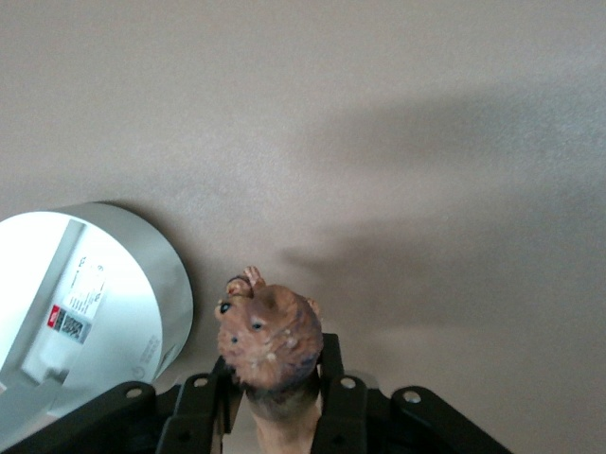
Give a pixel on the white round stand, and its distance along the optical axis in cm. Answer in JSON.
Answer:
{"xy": [90, 307], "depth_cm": 19.9}

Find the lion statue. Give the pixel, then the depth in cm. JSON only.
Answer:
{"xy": [270, 338], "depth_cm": 10.9}

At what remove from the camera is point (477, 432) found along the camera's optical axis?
0.310 ft

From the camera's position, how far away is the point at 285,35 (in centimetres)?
18.5

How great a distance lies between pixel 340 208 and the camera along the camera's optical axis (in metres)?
0.197

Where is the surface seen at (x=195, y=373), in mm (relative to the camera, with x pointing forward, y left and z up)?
(228, 69, -89)

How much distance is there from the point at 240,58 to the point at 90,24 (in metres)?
0.085

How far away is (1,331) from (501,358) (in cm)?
27.5

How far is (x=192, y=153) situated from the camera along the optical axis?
202mm

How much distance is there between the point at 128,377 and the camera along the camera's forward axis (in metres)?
0.192

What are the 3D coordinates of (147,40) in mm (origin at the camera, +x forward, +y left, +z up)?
(194, 85, 102)

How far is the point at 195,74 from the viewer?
19.4cm

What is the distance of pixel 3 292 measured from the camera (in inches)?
7.67

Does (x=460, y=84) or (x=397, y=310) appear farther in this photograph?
(x=397, y=310)

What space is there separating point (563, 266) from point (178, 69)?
227 mm

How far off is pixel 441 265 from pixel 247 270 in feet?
0.385

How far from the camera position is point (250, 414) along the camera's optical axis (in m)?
0.230

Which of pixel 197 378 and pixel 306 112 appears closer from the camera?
pixel 197 378

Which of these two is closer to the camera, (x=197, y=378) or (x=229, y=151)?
(x=197, y=378)
